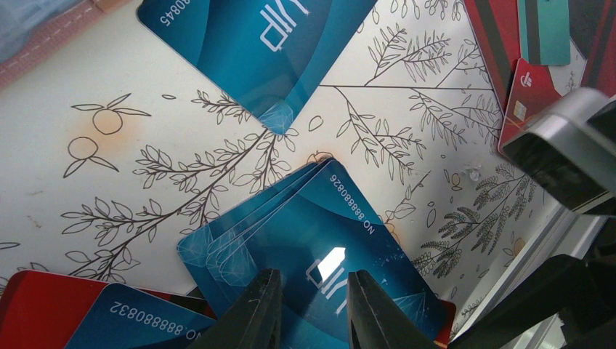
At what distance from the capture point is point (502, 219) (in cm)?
16.7

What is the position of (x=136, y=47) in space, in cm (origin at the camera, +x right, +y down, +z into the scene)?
(-4.7, -3.4, 8.5)

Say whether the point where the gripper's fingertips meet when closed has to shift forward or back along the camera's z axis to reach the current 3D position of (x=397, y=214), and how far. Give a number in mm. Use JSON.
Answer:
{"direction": "forward", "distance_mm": 36}

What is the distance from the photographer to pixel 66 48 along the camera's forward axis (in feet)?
0.26

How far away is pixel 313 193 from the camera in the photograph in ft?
0.35

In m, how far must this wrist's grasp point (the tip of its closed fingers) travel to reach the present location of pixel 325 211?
0.03

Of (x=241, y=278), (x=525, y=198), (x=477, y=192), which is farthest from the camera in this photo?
(x=525, y=198)

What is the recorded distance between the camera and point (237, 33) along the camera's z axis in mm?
98

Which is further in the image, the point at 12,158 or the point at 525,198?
the point at 525,198

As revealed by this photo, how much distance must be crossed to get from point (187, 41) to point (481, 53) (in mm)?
138

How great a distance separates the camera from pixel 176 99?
0.09 metres

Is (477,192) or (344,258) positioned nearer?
(344,258)

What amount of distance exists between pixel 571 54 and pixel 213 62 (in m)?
0.22

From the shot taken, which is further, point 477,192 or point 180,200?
point 477,192

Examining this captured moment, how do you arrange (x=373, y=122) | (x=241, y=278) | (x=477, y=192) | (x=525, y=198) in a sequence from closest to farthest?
(x=241, y=278) → (x=373, y=122) → (x=477, y=192) → (x=525, y=198)

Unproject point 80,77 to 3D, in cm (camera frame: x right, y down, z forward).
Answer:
(-5.8, -2.4, 7.9)

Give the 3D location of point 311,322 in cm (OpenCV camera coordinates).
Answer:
(0.1, 5.0, 10.4)

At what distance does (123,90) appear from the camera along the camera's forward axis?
3.30 inches

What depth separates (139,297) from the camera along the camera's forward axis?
85 millimetres

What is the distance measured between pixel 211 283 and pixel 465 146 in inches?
5.04

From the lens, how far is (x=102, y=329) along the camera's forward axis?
0.267 feet

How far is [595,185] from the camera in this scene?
113 millimetres

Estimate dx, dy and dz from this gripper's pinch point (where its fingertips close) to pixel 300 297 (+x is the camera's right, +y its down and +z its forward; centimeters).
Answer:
(-0.5, 0.6, 0.8)

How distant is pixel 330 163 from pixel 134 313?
74 mm

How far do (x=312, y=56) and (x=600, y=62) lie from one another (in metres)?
0.23

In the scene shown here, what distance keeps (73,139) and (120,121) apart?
0.038 ft

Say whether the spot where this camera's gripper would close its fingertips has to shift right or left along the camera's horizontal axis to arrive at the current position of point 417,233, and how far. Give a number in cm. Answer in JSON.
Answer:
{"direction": "right", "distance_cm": 4.5}
